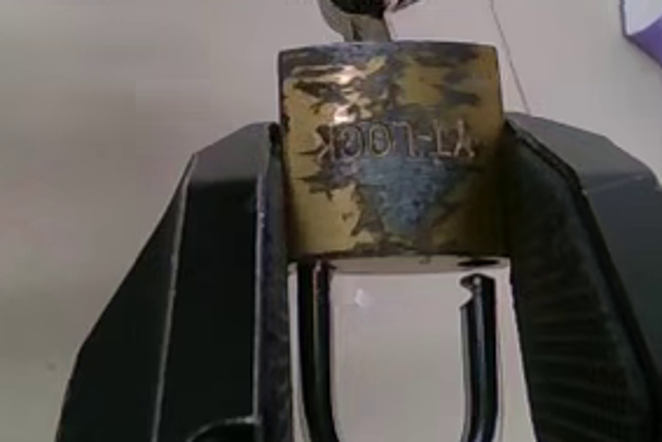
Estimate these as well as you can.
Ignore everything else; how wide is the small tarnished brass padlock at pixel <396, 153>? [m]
Approximately 0.022 m.
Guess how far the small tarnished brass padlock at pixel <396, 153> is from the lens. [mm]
Looks like 93 mm.
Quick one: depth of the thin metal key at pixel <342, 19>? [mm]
It's roughly 104 mm from the lens.
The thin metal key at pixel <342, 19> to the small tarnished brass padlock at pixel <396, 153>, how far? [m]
About 0.018 m.
